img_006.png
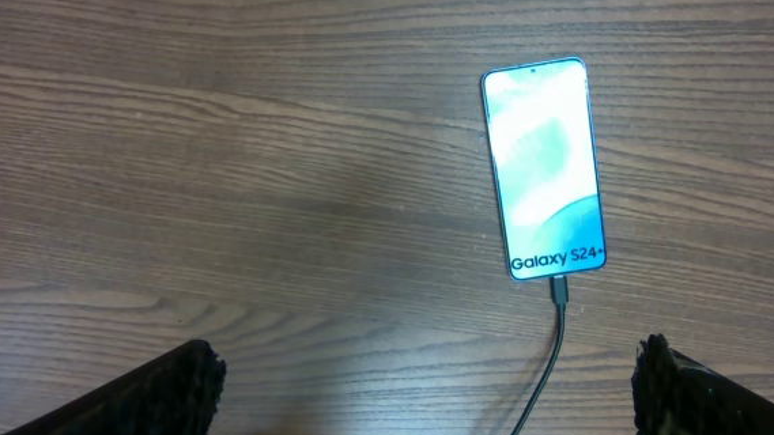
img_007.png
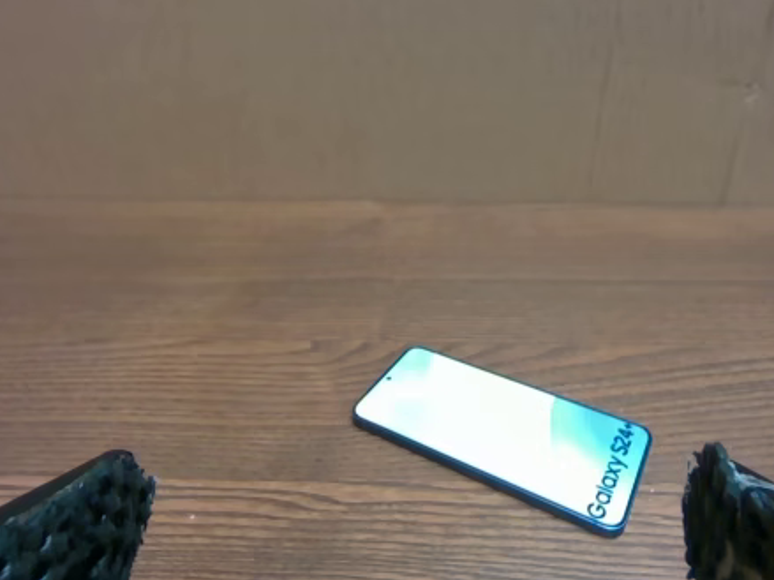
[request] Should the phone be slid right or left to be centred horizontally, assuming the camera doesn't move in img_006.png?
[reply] left
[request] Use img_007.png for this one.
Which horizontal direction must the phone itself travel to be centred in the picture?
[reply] left
